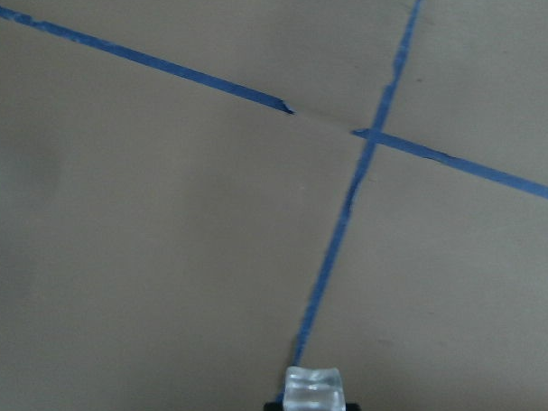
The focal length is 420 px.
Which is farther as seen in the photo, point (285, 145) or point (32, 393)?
point (32, 393)

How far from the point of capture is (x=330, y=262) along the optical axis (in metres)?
0.370

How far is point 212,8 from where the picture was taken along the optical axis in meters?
0.371

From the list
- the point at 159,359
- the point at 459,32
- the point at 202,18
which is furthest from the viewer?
the point at 159,359

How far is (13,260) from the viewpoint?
416 mm

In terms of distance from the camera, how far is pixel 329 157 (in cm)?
36.4

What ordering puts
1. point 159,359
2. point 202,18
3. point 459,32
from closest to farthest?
1. point 459,32
2. point 202,18
3. point 159,359

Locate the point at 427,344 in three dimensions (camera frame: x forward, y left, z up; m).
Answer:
(0.364, -0.134, -0.121)

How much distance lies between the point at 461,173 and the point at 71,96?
1.189 ft

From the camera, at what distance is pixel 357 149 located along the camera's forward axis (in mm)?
359

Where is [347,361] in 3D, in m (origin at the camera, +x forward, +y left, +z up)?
(0.375, -0.066, -0.140)

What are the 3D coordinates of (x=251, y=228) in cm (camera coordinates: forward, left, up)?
(38.0, 2.1, -2.1)

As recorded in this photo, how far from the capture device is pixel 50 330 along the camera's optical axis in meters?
0.412

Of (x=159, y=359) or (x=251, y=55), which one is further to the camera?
(x=159, y=359)

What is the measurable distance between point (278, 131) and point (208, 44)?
101mm

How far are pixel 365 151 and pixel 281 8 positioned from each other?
14.4 centimetres

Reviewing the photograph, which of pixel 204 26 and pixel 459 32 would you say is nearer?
pixel 459 32

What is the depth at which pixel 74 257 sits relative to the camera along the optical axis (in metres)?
0.406

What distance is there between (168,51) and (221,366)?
29.4cm

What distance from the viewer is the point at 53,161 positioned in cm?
40.5

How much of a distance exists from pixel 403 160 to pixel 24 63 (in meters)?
0.368

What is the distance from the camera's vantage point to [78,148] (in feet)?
1.314

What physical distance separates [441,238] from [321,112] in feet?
0.491
